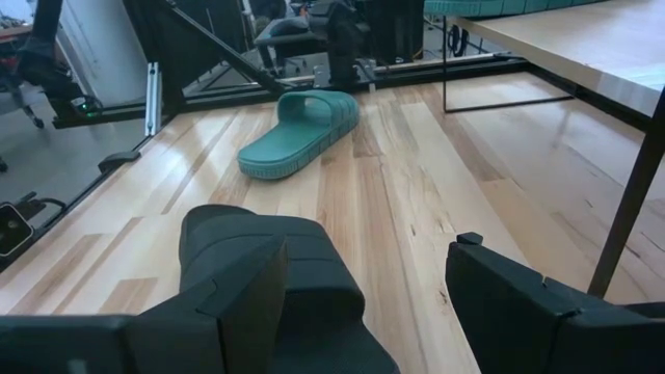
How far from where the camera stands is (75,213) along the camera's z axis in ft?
1.375

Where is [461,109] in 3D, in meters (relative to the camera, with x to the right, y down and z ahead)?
(0.211, -0.130, 0.551)

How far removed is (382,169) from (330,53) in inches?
13.15

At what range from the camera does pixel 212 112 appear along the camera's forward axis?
2.293ft

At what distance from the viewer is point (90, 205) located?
17.03 inches

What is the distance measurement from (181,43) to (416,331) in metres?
0.688

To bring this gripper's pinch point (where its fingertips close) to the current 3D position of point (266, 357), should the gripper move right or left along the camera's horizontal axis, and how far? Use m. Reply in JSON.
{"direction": "left", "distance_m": 0.027}

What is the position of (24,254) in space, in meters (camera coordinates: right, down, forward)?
(-0.332, 0.070, 0.360)

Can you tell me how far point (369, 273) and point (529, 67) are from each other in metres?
0.625

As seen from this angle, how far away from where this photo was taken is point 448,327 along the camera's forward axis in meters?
0.229

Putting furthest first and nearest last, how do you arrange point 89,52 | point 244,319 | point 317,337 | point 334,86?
point 89,52
point 334,86
point 317,337
point 244,319

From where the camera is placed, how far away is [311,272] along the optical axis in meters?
0.174

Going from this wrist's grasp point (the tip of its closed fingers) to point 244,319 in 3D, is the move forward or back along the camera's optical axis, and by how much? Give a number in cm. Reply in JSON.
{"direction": "back", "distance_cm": 4.1}

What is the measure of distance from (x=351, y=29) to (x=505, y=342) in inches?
24.05

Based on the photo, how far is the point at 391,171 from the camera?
41.3 cm

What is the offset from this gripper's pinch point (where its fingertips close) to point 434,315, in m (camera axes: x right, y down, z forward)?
(0.062, 0.071, 0.130)

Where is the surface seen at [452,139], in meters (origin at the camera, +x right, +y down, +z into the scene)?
(0.165, -0.068, 0.466)

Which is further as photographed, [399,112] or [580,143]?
[399,112]

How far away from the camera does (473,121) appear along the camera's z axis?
0.507m

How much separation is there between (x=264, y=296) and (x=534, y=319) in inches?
2.24

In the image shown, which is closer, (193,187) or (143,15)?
(193,187)

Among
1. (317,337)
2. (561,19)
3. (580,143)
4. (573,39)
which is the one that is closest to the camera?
(317,337)

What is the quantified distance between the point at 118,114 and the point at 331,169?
56.5 centimetres

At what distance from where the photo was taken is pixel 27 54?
0.656 m

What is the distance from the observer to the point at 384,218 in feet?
1.110

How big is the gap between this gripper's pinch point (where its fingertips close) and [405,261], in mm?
189

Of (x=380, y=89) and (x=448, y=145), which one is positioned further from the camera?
(x=380, y=89)
